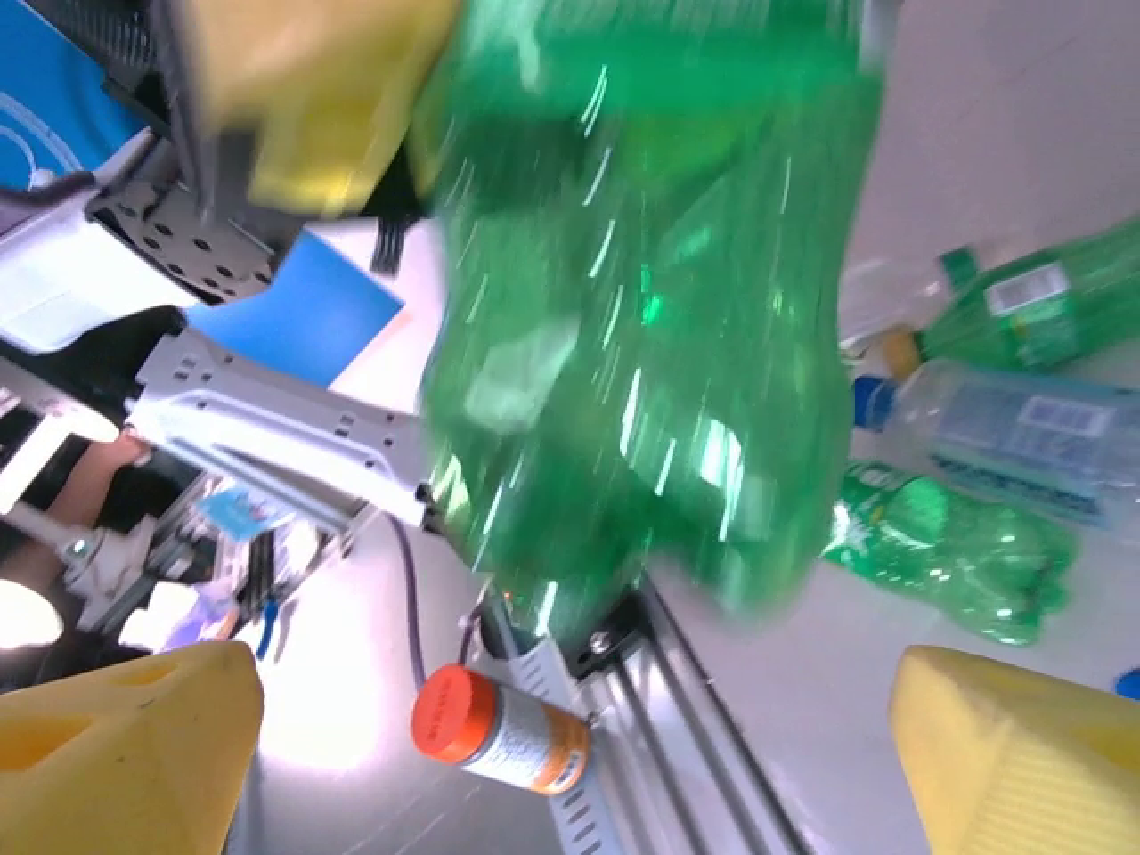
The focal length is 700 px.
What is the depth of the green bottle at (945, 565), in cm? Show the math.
Physical span ≈ 5.3 cm
Edge pixels: (933, 603), (969, 497)
Span in the image = √((969 - 933)² + (603 - 497)²) = 112 px
Depth = focal length × physical span / span in the image = 700 × 5.3 / 112 = 33.1 cm
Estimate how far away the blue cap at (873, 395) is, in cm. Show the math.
Physical span ≈ 3.0 cm
Edge pixels: (866, 428), (877, 377)
Span in the image = √((877 - 866)² + (428 - 377)²) = 52 px
Depth = focal length × physical span / span in the image = 700 × 3.0 / 52 = 40.4 cm
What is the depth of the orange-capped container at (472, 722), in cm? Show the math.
Physical span ≈ 5.0 cm
Edge pixels: (484, 776), (517, 692)
Span in the image = √((517 - 484)² + (776 - 692)²) = 90 px
Depth = focal length × physical span / span in the image = 700 × 5.0 / 90 = 38.9 cm
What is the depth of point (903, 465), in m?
0.398
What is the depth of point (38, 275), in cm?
32.0
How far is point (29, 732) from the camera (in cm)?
7.2
